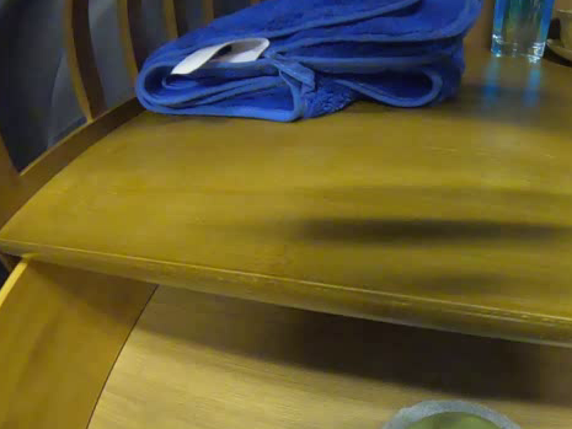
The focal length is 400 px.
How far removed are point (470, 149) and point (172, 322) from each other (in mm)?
194

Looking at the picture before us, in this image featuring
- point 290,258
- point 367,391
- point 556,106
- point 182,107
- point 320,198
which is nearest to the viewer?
point 290,258

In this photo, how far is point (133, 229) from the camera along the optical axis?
0.498 feet

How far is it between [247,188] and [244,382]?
0.113 meters

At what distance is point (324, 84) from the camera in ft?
0.612

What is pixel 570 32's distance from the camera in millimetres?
246

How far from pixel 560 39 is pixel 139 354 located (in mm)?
424

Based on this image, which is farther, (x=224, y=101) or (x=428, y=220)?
(x=224, y=101)

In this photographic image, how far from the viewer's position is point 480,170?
135 mm

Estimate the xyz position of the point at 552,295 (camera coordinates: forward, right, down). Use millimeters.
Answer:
(82, 66, 21)

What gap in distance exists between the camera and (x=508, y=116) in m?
0.179

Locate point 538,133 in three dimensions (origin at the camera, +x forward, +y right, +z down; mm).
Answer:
(158, 110, -50)

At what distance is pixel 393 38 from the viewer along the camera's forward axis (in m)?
0.171

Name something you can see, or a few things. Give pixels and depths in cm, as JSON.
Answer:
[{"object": "folded blue towel", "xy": [317, 48], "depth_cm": 18.2}]

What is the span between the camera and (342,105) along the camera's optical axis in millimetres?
201

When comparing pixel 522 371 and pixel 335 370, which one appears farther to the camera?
pixel 335 370

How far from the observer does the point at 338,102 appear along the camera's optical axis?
19.7cm

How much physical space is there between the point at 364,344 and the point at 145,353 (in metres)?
0.134
